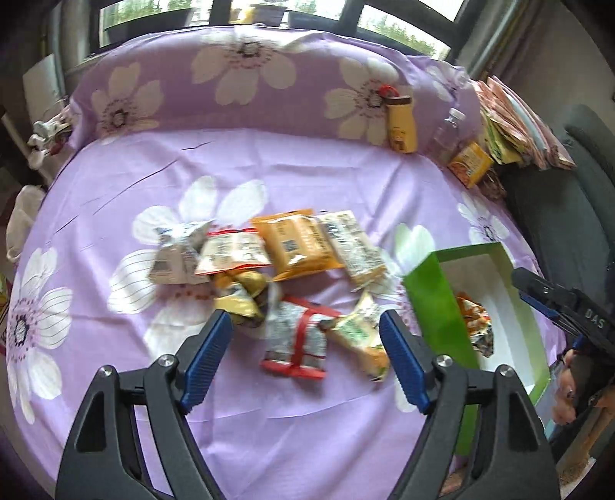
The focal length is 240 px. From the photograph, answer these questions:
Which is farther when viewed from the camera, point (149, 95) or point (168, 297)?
point (149, 95)

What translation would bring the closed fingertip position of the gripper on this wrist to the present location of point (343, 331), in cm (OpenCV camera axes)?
(3.6, 4.6, 9.9)

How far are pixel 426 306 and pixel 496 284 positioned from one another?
0.202 meters

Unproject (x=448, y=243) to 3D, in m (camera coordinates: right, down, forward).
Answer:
(0.252, -0.014, 0.371)

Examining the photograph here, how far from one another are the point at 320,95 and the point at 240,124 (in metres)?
0.184

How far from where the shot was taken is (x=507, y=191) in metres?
0.617

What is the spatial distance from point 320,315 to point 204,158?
11.85 inches

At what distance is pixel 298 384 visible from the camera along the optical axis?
0.210 metres

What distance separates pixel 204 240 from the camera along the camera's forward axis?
0.808 feet

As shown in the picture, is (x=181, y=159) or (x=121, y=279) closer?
(x=121, y=279)

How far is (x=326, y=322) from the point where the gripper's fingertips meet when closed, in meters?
0.106

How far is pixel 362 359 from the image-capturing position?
226 mm

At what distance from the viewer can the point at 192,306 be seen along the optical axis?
226 mm

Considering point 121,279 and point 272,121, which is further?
point 272,121

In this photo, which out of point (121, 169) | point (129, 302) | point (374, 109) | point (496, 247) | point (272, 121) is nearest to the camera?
point (129, 302)

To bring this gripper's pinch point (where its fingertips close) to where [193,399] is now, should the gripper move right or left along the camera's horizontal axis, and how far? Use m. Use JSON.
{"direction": "left", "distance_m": 0.040}

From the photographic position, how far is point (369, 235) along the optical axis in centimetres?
33.1

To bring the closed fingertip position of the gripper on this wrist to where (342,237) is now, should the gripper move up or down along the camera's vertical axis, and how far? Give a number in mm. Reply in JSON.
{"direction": "up", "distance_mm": 52}

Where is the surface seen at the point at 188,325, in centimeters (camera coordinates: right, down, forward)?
(-12.5, 7.6, 21.4)

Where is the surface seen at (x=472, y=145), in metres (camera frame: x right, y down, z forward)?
(0.442, -0.283, 0.473)

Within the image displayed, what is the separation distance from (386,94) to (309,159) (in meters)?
0.274

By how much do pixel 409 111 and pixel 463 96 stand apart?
21.1 centimetres

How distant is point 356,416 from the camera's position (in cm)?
19.9

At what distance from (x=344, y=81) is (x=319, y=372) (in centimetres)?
54.1

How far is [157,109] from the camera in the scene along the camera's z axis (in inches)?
14.42

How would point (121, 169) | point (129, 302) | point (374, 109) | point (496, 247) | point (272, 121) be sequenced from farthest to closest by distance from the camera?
point (374, 109) → point (272, 121) → point (496, 247) → point (121, 169) → point (129, 302)

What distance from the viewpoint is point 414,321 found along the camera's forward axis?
27.3 cm
